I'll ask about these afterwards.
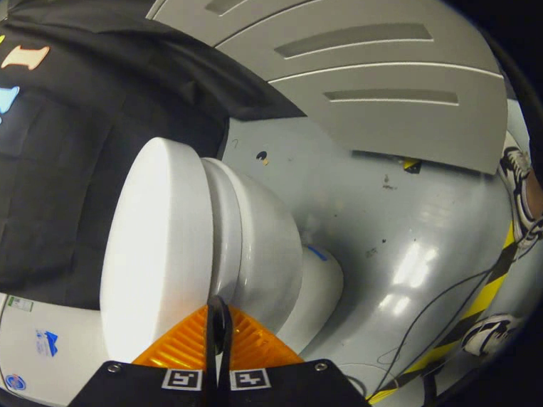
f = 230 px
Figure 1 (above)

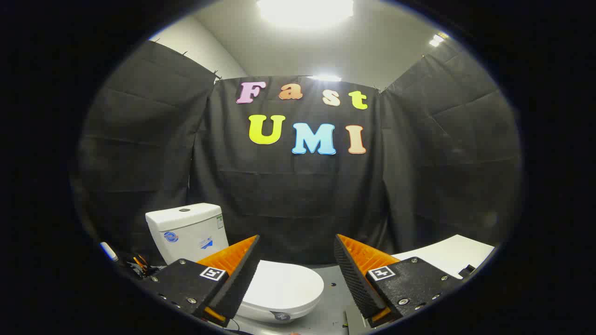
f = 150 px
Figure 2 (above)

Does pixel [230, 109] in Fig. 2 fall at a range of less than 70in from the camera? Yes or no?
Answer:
yes
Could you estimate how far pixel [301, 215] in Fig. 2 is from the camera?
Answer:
about 43.1in
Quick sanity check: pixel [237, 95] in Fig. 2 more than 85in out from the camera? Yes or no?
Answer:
no
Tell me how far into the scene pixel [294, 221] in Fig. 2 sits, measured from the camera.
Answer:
about 42.8in
